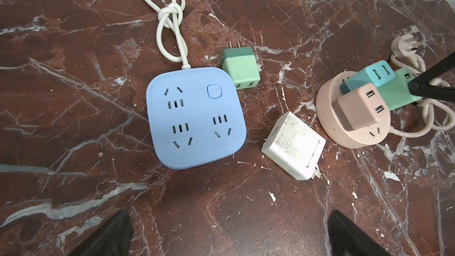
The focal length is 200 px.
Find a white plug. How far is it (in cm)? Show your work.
Position in the image: (406, 44)
Edge pixels: (396, 37), (413, 53)
Size in pixels = √((413 - 396)² + (53 - 37)²) = 23 px
True size ≈ 4.1 cm
Distance = focal length × true size / size in pixels = 200 × 4.1 / 23 = 35.7 cm
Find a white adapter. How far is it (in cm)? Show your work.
Position in the image: (294, 144)
Edge pixels: (282, 168), (313, 130)
Size in pixels = √((313 - 282)² + (168 - 130)²) = 49 px
True size ≈ 5.6 cm
Distance = focal length × true size / size in pixels = 200 × 5.6 / 49 = 22.9 cm
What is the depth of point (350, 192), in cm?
26.1
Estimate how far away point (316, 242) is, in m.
0.23
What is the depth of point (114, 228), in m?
0.08
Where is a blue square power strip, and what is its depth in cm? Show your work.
Position in the image: (195, 113)
Edge pixels: (184, 69), (205, 163)
Size in pixels = √((205 - 184)² + (163 - 69)²) = 96 px
True size ≈ 9.9 cm
Distance = focal length × true size / size in pixels = 200 × 9.9 / 96 = 20.6 cm
